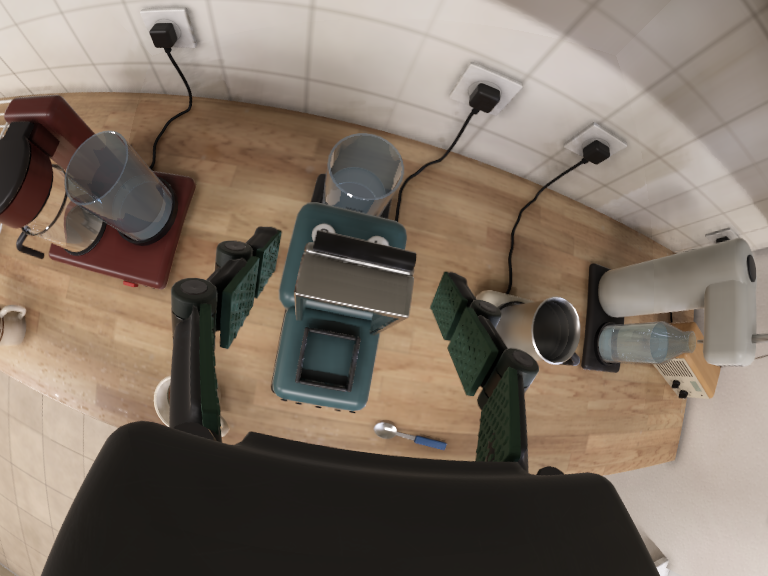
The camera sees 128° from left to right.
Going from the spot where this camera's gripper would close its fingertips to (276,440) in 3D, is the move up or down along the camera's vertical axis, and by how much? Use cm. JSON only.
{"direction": "down", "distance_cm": 2.7}

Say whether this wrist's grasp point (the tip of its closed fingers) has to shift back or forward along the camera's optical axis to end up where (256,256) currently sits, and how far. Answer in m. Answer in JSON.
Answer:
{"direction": "back", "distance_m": 0.028}

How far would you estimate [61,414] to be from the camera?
3.487ft

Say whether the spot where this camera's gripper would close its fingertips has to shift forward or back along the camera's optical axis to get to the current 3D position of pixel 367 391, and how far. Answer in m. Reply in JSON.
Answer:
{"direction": "forward", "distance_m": 0.166}

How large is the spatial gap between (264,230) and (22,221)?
40.8cm

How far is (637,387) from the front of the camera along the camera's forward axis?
0.662m

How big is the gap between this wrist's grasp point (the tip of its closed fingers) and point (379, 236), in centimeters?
18.7

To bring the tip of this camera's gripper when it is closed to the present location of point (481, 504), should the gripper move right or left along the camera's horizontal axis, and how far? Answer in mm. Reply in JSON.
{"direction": "right", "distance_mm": 27}

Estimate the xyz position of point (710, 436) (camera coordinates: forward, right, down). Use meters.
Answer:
(0.595, 0.931, 0.423)

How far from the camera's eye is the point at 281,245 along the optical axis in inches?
20.78

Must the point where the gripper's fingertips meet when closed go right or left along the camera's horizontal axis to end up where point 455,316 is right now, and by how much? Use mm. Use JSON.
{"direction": "right", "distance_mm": 46}

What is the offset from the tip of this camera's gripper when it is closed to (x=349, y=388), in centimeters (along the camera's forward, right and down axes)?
(14.4, -2.0, 9.7)

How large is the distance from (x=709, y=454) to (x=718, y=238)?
0.603m

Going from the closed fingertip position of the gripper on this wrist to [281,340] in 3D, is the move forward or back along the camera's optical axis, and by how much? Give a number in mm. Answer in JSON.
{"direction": "forward", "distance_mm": 156}

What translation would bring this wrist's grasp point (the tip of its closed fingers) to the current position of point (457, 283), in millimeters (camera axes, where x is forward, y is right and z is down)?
(4, 50, 0)

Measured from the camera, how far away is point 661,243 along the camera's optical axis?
2.427 ft

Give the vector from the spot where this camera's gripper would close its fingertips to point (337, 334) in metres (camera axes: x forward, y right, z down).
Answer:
(0.149, -0.032, 0.046)

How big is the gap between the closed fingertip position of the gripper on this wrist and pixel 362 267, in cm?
4.2

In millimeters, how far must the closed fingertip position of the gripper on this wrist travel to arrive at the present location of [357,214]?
202

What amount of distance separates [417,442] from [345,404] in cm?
26.0
